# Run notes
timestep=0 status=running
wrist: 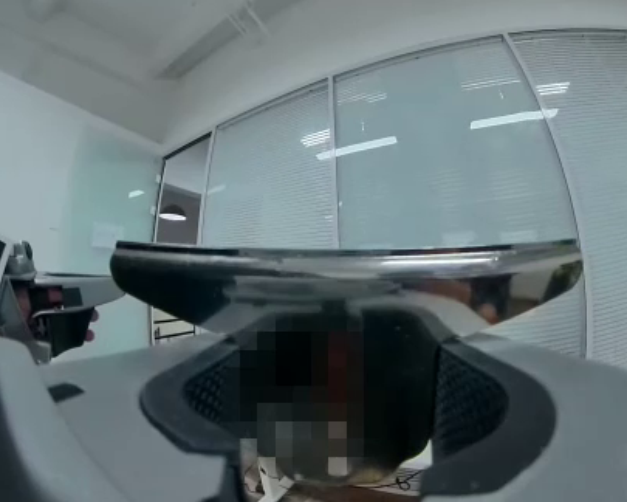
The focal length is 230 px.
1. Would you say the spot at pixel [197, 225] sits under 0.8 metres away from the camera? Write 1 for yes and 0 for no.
0
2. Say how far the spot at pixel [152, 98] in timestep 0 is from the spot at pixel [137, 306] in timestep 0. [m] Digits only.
2.40
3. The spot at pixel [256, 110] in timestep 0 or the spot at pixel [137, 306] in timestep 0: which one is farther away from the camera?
spot at pixel [137, 306] in timestep 0
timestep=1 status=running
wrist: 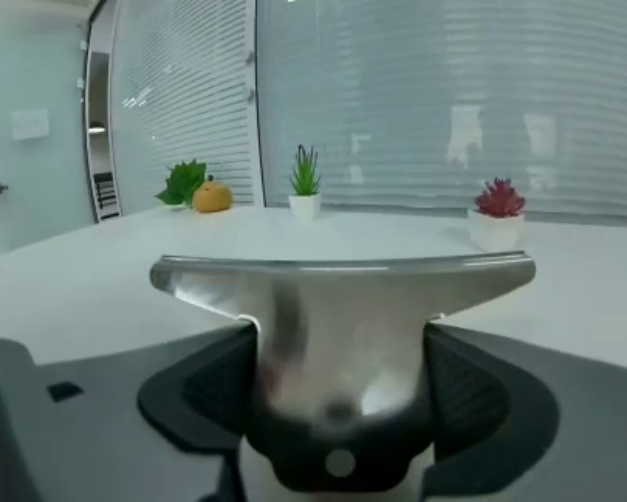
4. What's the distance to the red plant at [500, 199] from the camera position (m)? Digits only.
0.21
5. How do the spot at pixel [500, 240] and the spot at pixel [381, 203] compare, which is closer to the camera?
spot at pixel [500, 240]
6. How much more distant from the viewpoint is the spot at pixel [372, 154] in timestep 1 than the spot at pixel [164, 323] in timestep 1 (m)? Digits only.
0.21
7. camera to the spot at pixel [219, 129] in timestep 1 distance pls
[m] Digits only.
0.57
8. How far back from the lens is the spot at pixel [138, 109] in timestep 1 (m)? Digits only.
0.76
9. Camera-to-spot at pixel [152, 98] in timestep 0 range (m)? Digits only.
2.24
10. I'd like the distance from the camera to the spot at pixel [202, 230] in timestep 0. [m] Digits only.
1.71
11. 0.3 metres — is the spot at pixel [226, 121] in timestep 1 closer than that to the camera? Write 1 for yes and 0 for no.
0
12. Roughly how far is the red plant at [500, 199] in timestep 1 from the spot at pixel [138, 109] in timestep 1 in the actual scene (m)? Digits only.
1.22
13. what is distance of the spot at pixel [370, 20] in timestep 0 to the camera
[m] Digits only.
1.11
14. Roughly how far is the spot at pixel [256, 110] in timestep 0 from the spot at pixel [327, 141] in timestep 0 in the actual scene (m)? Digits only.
0.75
